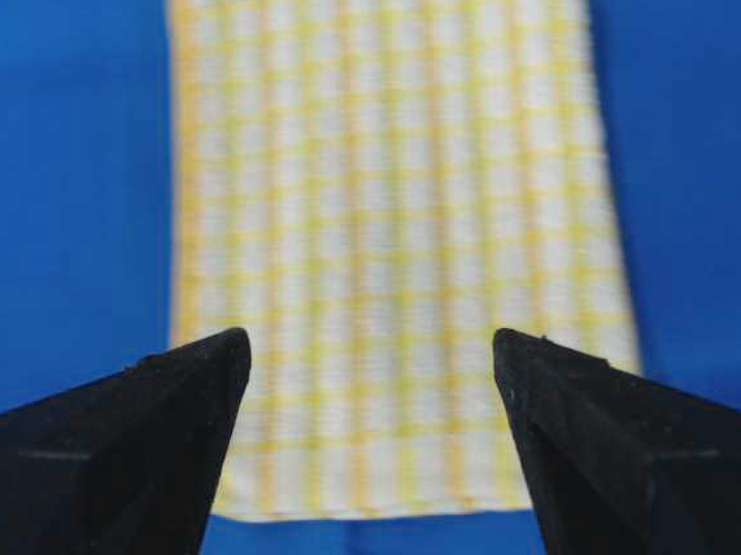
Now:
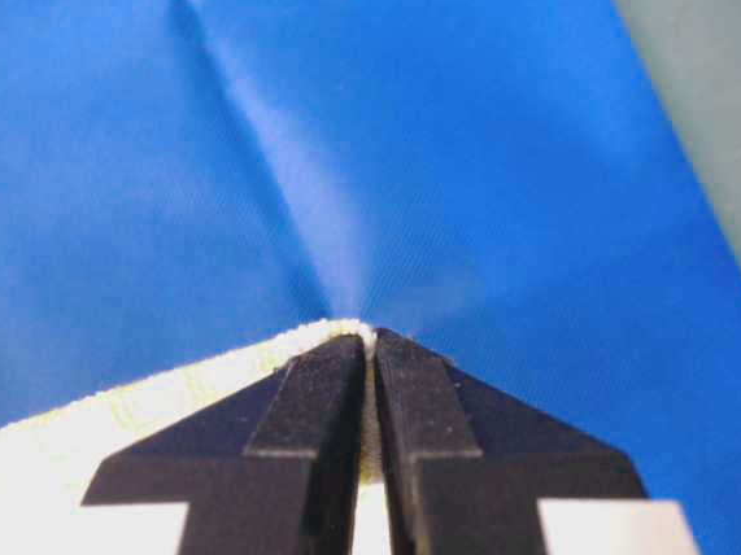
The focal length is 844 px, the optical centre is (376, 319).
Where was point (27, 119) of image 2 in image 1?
out of view
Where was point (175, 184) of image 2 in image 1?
out of view
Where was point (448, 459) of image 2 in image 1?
on the gripper
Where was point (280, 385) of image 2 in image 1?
on the gripper
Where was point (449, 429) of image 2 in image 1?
on the gripper
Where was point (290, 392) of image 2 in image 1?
on the gripper
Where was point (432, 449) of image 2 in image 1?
on the gripper
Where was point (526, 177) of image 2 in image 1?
out of view
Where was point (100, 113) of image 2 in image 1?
out of view
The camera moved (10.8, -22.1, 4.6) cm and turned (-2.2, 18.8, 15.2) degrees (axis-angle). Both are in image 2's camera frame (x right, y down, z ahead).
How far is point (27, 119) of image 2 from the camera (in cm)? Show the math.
Match in image 1: out of view, so can't triangulate
Depth by eye ~ 26.6 cm
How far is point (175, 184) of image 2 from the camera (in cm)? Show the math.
Match in image 1: out of view, so can't triangulate
Depth by eye ~ 26.5 cm
